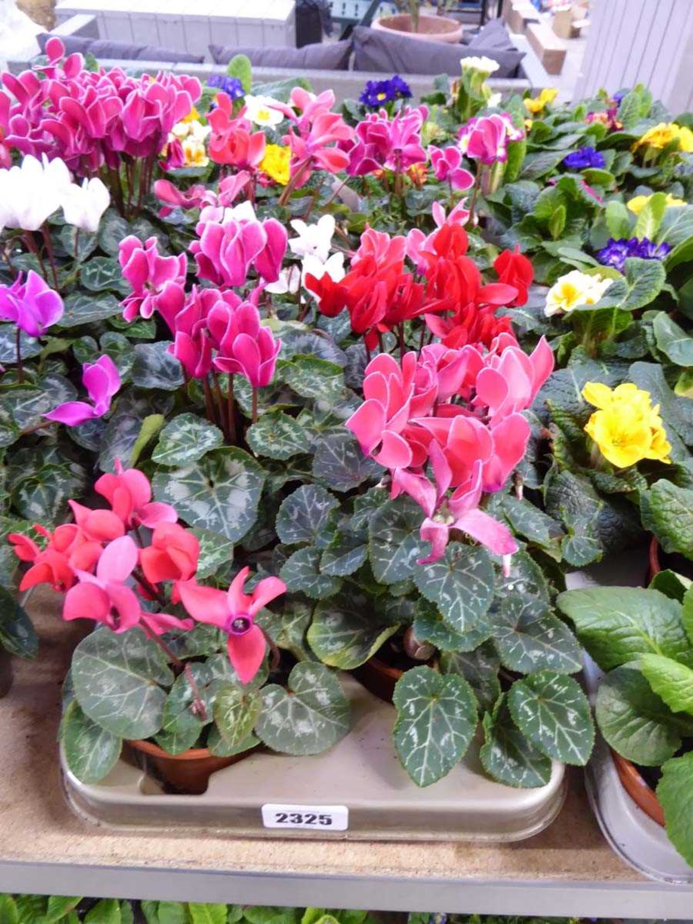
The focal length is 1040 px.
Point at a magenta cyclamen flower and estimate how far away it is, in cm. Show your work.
Position in the image: (151, 280)
Edges: (133, 235), (171, 329)
Span in pixels = √((171 − 133)² + (329 − 235)²) = 101 px
True span ≈ 6.9 cm
Distance = focal length × true span ÷ span in pixels = 1040 × 6.9 ÷ 101 = 71.0 cm
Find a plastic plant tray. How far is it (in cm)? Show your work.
Position in the image: (331, 786)
Edges: (69, 794), (564, 794)
Span in pixels = 564 − 69 = 495 px
True span ≈ 32.4 cm
Distance = focal length × true span ÷ span in pixels = 1040 × 32.4 ÷ 495 = 68.1 cm
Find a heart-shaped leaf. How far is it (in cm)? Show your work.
Position in the image: (432, 723)
Edges: (428, 785), (435, 671)
Span in pixels = √((435 − 428)² + (785 − 671)²) = 114 px
True span ≈ 7.2 cm
Distance = focal length × true span ÷ span in pixels = 1040 × 7.2 ÷ 114 = 65.7 cm
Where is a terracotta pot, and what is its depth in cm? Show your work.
Position in the image: (185, 765)
Edges: (130, 747), (250, 753)
Span in pixels = √((250 − 130)² + (753 − 747)²) = 120 px
True span ≈ 7.7 cm
Distance = focal length × true span ÷ span in pixels = 1040 × 7.7 ÷ 120 = 66.7 cm
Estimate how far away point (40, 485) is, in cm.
78.9
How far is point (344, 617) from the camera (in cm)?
71.4
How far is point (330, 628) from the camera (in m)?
0.70
